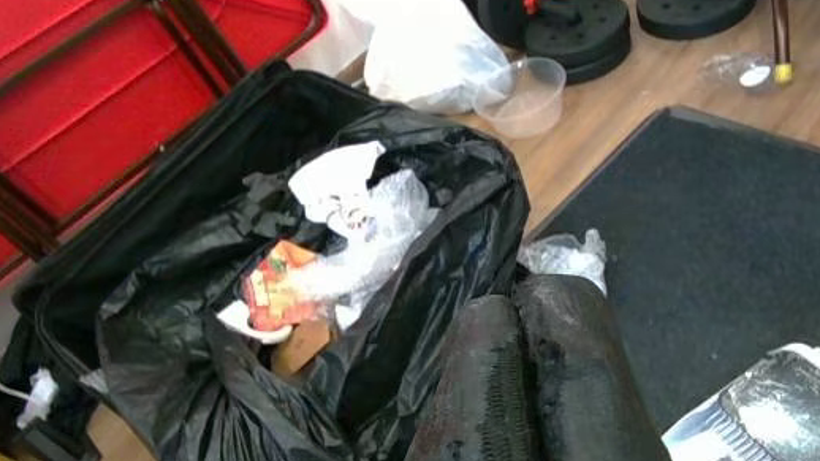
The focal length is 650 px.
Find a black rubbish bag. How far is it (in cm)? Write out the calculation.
Position in the image: (124, 303)
Opposite edges: (148, 445), (478, 133)
Size in pixels = √((478 − 148)² + (445 − 133)²) = 454 px
True size ≈ 49.3 cm
Distance = focal length × true size / size in pixels = 650 × 49.3 / 454 = 70.6 cm
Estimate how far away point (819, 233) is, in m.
0.817
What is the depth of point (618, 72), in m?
1.193
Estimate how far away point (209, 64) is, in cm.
110.0
